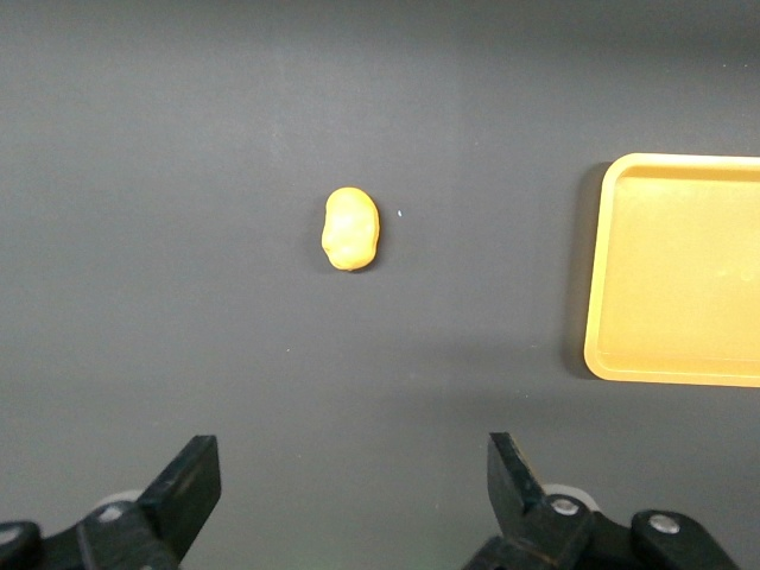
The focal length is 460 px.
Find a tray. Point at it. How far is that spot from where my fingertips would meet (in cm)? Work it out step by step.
Where the fingertips would meet: pixel (354, 464), depth: about 16.4 cm
Tray: pixel (673, 308), depth: about 55.5 cm
Forward = object depth - fingertip depth = 55.5 - 16.4 = 39.1 cm
Right of the fingertips: about 36.3 cm
Down from the fingertips: about -4.0 cm
Straight-line distance = sqrt(forward^2 + right^2 + down^2) = sqrt(39.1^2 + 36.3^2 + (-4.0)^2) = 53.5 cm
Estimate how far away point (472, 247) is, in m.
0.556
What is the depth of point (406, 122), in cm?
53.6
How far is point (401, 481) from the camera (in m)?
0.605
